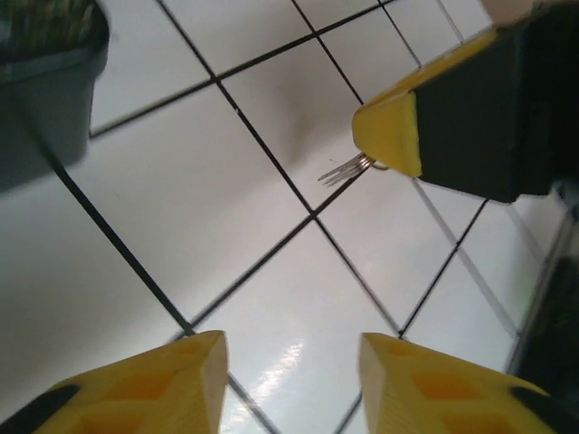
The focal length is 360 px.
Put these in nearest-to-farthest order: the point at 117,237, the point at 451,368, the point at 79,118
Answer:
1. the point at 451,368
2. the point at 79,118
3. the point at 117,237

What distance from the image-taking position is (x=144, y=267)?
0.544 feet

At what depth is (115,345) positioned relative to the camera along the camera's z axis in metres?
0.153

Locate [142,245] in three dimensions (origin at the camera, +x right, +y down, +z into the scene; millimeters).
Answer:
(-68, 12, 168)

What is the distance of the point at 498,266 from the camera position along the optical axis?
0.313 meters

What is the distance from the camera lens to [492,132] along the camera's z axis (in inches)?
4.79

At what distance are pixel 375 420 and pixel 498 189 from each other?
0.094 m

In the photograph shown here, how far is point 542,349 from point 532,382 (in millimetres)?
33

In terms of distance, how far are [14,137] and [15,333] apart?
0.078 metres

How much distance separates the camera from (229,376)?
0.174m

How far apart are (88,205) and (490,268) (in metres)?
0.307

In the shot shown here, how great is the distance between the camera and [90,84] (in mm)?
106

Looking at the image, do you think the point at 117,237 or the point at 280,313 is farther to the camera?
the point at 280,313

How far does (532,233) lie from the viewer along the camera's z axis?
1.176 ft

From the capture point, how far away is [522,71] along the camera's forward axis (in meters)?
0.112

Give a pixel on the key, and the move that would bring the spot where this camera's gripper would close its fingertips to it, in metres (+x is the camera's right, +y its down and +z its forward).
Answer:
(346, 170), offset (0.038, -0.067, 0.152)

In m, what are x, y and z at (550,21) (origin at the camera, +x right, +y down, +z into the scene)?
(0.080, -0.060, 0.108)

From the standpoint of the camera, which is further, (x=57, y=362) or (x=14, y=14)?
(x=57, y=362)
